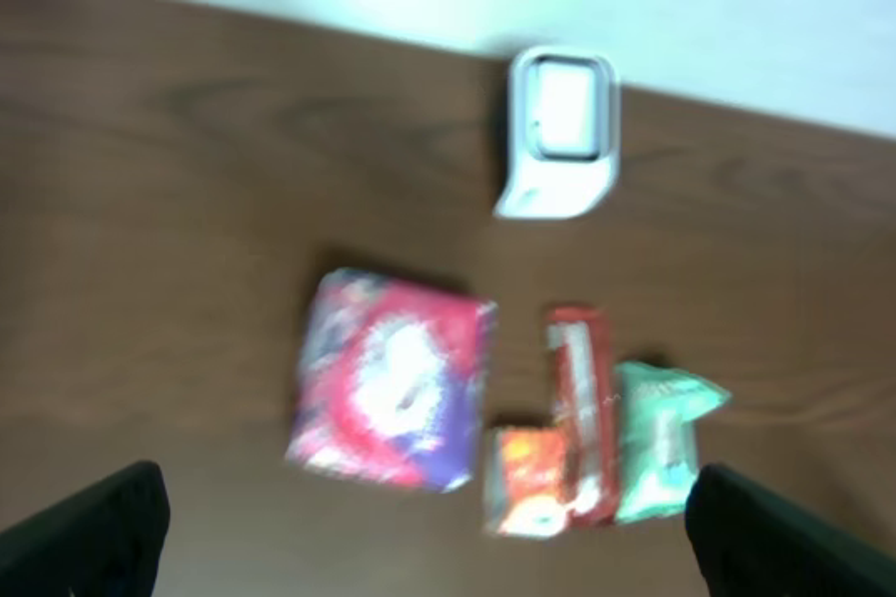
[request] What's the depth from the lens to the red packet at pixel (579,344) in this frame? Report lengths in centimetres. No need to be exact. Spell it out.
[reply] forty-five centimetres
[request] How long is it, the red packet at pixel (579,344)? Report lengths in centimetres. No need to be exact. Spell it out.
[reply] seventeen centimetres
